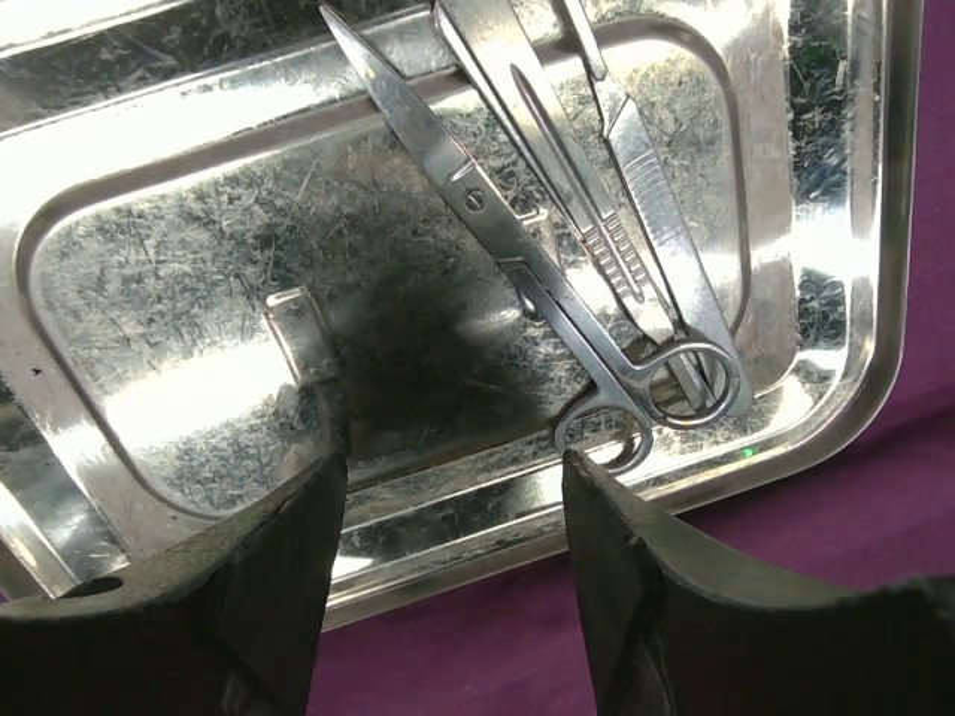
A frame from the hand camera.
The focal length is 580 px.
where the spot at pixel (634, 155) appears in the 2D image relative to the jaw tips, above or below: Above.
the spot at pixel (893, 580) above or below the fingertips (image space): Below.
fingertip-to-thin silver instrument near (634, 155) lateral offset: Right 0.043 m.
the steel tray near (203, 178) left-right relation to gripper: Left.
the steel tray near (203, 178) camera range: 0.125 m.
